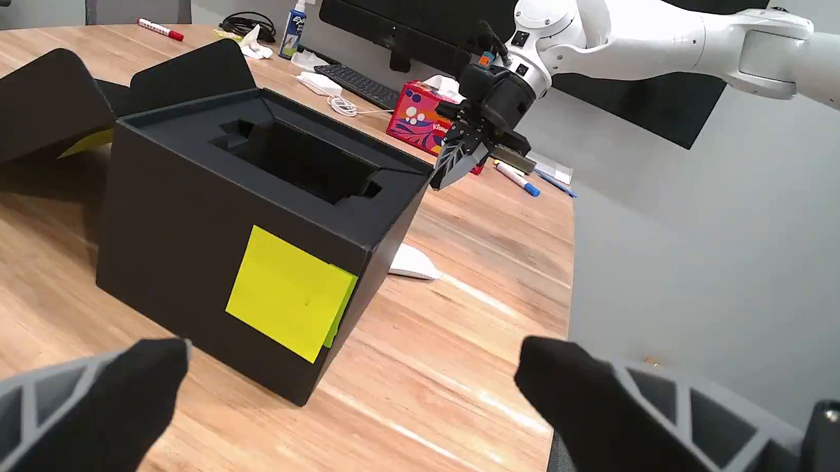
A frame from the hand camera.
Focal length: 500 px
### With the gripper opened to 0.1 m, will the neon yellow-green sticky note fit between the fingers?
A: Yes
B: No
A: Yes

